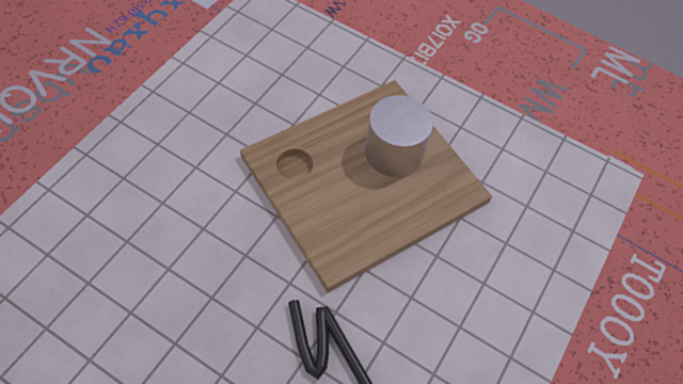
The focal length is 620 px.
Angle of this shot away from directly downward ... 31 deg
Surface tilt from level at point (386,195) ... 0 deg
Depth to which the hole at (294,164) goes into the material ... 0.7 centimeters
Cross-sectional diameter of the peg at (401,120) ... 4.0 centimeters
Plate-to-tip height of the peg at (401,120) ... 3.6 centimeters
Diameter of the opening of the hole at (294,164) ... 2.4 centimeters
